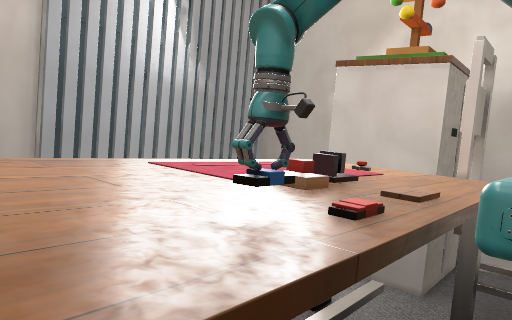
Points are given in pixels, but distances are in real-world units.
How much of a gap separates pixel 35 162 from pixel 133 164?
9.71 inches

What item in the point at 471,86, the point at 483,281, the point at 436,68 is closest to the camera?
the point at 471,86

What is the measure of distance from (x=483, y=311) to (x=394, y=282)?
1.563ft

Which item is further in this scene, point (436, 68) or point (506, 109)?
point (506, 109)

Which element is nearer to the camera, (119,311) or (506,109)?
(119,311)

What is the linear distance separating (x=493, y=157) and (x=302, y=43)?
1.98 meters

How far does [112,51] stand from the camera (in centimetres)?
269.3

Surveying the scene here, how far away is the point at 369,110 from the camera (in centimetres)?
248.8

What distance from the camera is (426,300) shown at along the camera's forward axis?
224.9 centimetres

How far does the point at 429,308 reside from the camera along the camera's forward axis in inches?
84.30

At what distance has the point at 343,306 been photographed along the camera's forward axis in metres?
1.54

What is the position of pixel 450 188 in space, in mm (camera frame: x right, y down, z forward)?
(625, 92, 1265)

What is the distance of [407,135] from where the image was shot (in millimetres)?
2339

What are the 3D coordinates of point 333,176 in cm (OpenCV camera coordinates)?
(22.0, 4.7, 111.6)

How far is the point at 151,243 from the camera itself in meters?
0.41

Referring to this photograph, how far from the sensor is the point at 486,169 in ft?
9.46

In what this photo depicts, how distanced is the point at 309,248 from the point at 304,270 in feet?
0.25

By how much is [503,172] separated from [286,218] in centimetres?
282.0

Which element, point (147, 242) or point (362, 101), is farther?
point (362, 101)

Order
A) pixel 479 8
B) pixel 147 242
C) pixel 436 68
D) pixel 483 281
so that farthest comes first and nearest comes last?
pixel 479 8
pixel 483 281
pixel 436 68
pixel 147 242

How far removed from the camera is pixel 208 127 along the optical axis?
11.393 ft

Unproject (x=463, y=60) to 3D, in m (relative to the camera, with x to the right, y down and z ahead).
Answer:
(1.572, -0.754, 2.981)

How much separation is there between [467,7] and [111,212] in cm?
326.0
